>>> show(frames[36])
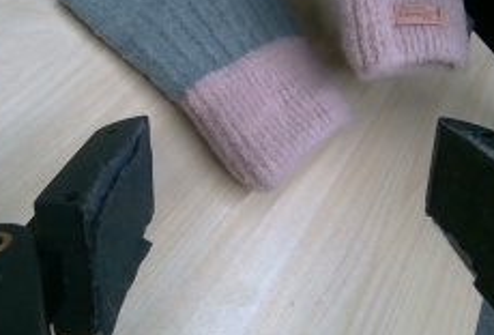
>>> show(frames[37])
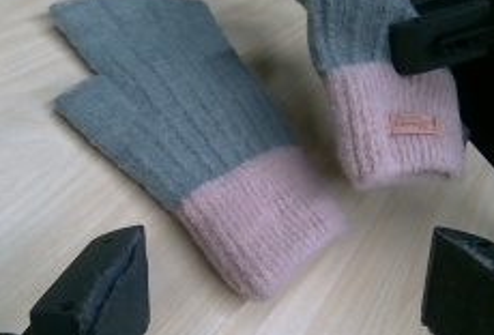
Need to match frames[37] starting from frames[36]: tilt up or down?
up
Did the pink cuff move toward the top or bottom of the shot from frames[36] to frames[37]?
bottom
